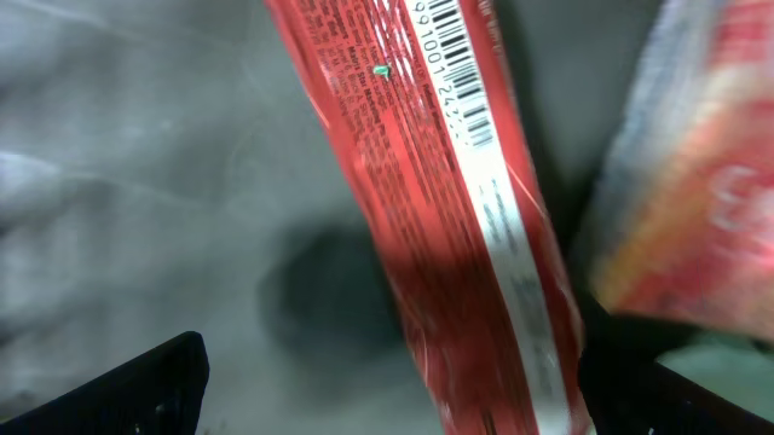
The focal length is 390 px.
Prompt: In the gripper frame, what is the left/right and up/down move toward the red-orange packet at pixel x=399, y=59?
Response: Right by 0.003 m / up by 0.066 m.

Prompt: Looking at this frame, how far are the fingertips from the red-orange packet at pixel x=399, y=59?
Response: 0.067 m.

